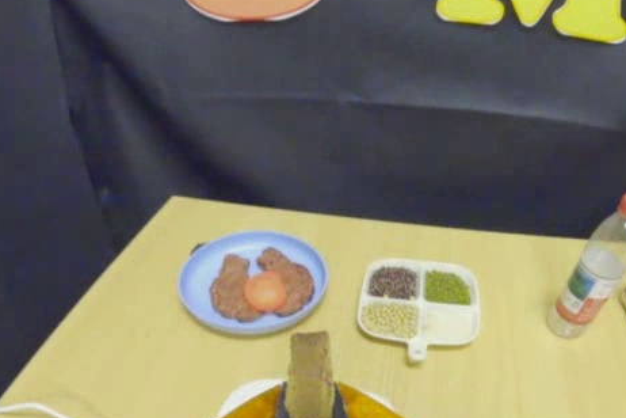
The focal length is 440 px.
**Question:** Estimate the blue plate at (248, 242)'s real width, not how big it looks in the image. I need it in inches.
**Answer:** 8.2 inches.

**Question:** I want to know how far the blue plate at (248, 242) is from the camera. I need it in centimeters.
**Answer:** 65.9 centimeters.

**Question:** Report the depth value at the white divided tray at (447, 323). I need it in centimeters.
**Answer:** 52.6 centimeters.

